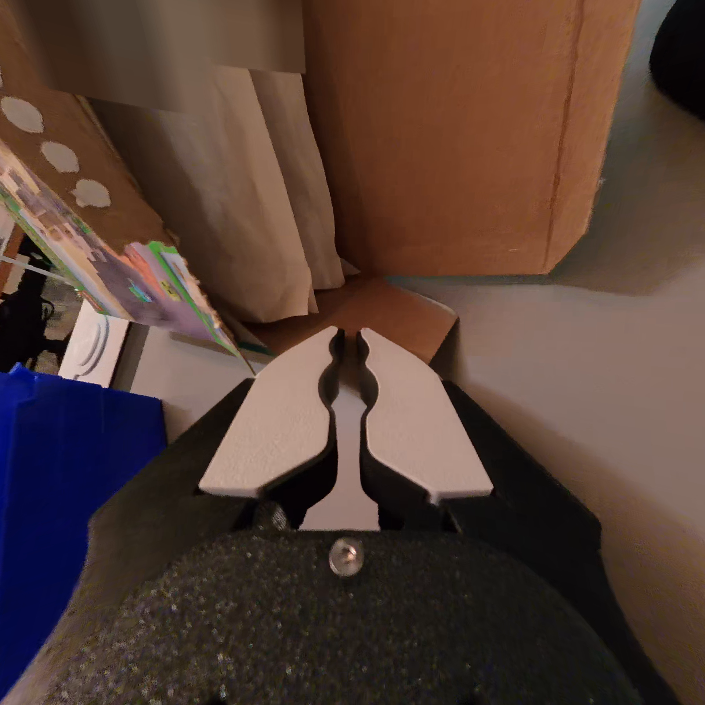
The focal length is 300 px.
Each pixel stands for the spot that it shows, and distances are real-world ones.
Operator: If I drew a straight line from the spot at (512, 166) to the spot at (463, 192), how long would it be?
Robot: 2.1 cm
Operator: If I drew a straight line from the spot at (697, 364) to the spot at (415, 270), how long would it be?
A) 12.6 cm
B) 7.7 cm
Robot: A) 12.6 cm
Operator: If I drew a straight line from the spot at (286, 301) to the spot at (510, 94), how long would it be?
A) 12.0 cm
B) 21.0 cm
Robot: A) 12.0 cm
